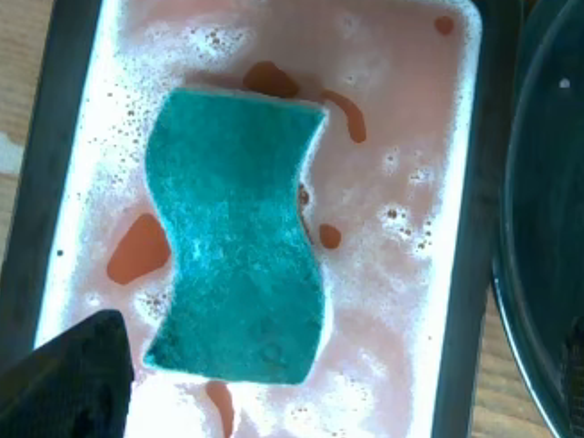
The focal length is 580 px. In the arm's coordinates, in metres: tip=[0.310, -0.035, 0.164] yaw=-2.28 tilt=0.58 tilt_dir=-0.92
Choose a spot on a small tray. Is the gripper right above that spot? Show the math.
Small tray: pixel (79, 81)
Where the gripper would land: (295, 257)
Gap right in the picture: about -0.093 m
Gap up in the picture: about 0.073 m
Picture right, in the arm's axes = (cos(yaw), sin(yaw)) = (cos(-2.28), sin(-2.28)) = (-0.651, -0.759)
Picture up, in the arm's axes = (-sin(yaw), cos(yaw)) = (0.759, -0.651)
Move = gap right * picture right + gap up * picture up = -0.093 * (-0.651, -0.759) + 0.073 * (0.759, -0.651) = (0.116, 0.023) m
New position = tip + move = (0.310, -0.035) + (0.116, 0.023) = (0.426, -0.012) m
Distance to move = sqrt(0.116^2 + 0.023^2) = 0.118 m
Lined up (within 0.02 m)? 0.118 >= 0.02, so no
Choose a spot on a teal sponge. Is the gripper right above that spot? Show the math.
Teal sponge: pixel (234, 236)
Where the gripper would land: (295, 257)
Gap right in the picture: about -0.024 m
Gap up in the picture: about 0.008 m
Picture right, in the arm's axes = (cos(yaw), sin(yaw)) = (cos(-2.28), sin(-2.28)) = (-0.651, -0.759)
Picture up, in the arm's axes = (-sin(yaw), cos(yaw)) = (0.759, -0.651)
Move = gap right * picture right + gap up * picture up = -0.024 * (-0.651, -0.759) + 0.008 * (0.759, -0.651) = (0.022, 0.013) m
New position = tip + move = (0.310, -0.035) + (0.022, 0.013) = (0.332, -0.022) m
Distance to move = sqrt(0.022^2 + 0.013^2) = 0.026 m
Lined up (within 0.02 m)? 0.026 >= 0.02, so no
